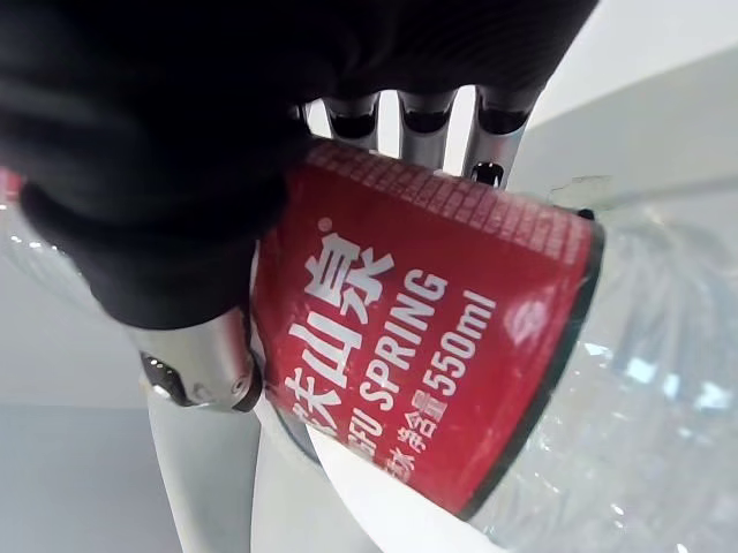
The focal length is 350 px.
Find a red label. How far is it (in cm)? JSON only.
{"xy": [416, 290], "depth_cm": 6.3}
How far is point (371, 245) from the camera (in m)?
0.065
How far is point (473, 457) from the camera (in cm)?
6.3
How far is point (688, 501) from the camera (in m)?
0.065
